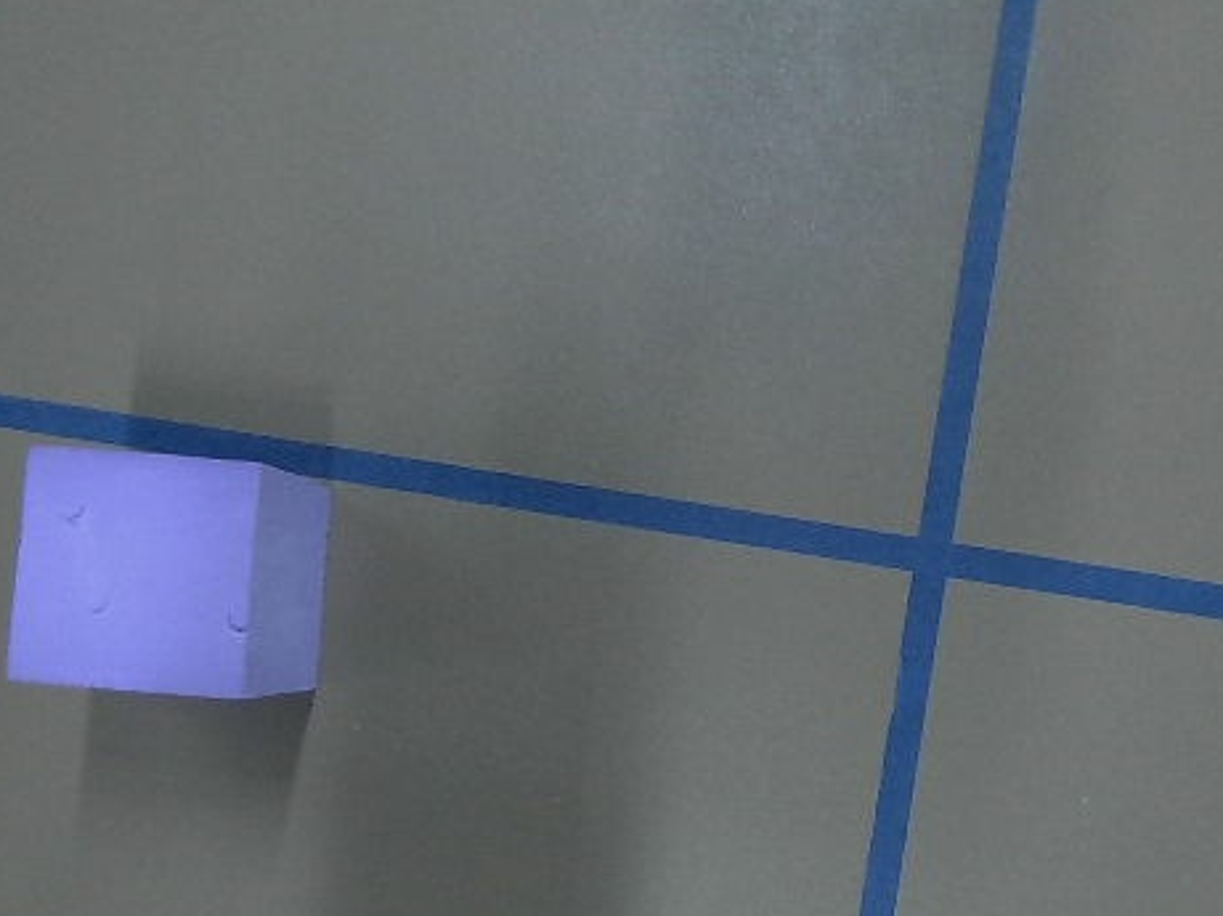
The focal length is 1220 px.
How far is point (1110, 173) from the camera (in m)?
0.37
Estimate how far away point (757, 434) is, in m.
0.37
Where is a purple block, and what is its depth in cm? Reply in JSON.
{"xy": [171, 574], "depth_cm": 31.1}
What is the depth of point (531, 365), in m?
0.37
